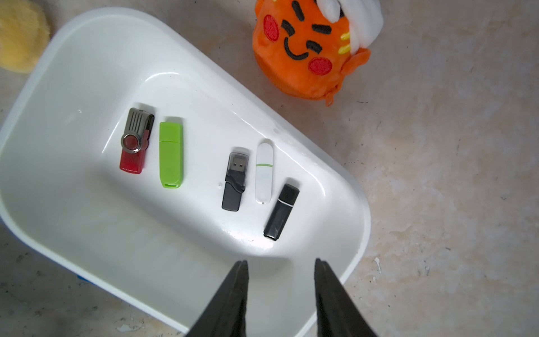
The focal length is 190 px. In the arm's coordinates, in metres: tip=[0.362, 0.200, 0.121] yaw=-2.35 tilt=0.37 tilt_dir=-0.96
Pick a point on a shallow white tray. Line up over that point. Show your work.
Shallow white tray: at (152, 241)
Spot straight below the gripper: (267, 205)
Gap right in the image ≈ -0.110 m
Gap up in the image ≈ -0.025 m
Image right, in the arm's axes = (cos(yaw), sin(yaw)) = (cos(-2.35), sin(-2.35)) = (-0.703, -0.711)
Image up, in the arm's axes = (-sin(yaw), cos(yaw)) = (0.711, -0.703)
Move = gap right × image right + gap up × image up = -0.110 × (-0.703, -0.711) + (-0.025) × (0.711, -0.703) = (0.060, 0.096) m
New position = tip + move = (0.362, 0.200) + (0.060, 0.096) = (0.422, 0.296) m
Distance to move = √(0.060² + 0.096²) = 0.113 m
Lined up already (within 0.02 m)? 0.113 ≥ 0.02, so no
